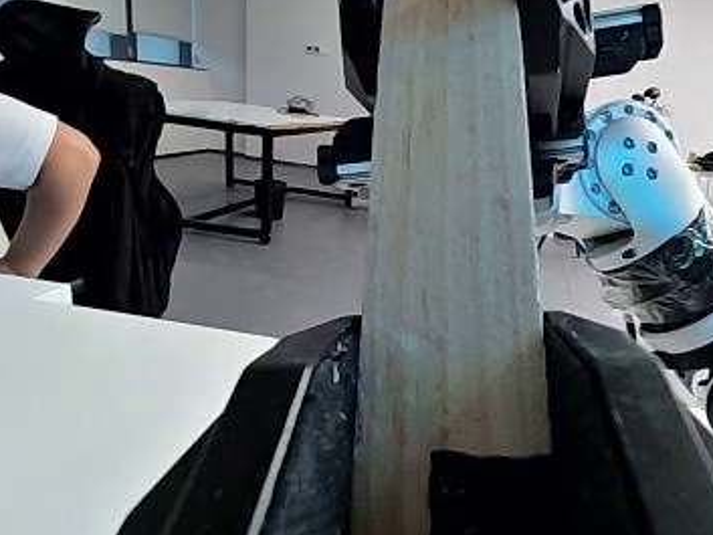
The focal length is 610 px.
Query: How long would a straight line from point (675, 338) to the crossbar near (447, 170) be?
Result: Measured point to point, point (675, 338) and the crossbar near (447, 170) are 9.3 in apart.
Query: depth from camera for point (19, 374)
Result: Along the camera's viewing axis, point (19, 374) is 23.1 in out.
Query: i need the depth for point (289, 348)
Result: Relative to the camera, point (289, 348) sits at a depth of 3.2 in.
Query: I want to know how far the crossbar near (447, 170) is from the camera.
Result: The photo places the crossbar near (447, 170) at a depth of 4.1 in.
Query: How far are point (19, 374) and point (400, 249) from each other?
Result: The segment joining point (19, 374) and point (400, 249) has a length of 23.0 in.
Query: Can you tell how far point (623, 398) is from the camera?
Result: Judging by eye, point (623, 398) is 2.4 in from the camera.
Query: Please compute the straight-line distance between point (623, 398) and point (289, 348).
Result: Between point (623, 398) and point (289, 348), the distance is 1.6 in.
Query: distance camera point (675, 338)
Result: From the lens, point (675, 338) is about 11.2 in away.
